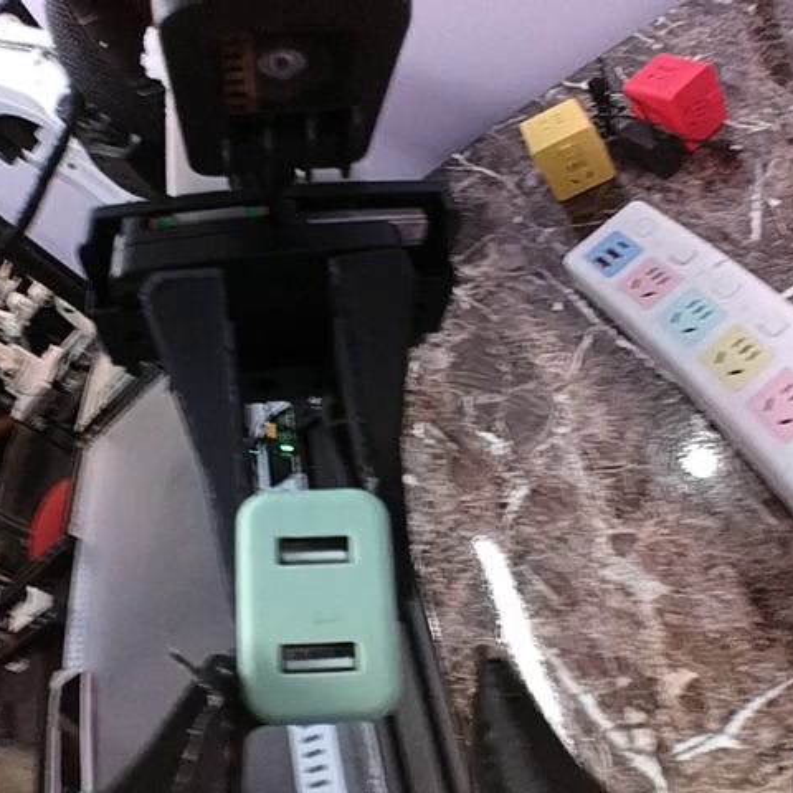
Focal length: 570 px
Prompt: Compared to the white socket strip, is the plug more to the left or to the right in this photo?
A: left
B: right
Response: A: left

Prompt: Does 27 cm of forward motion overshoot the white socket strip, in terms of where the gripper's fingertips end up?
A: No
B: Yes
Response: B: Yes

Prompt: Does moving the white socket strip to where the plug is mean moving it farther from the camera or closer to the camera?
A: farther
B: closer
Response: B: closer

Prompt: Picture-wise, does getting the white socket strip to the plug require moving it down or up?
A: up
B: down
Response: B: down

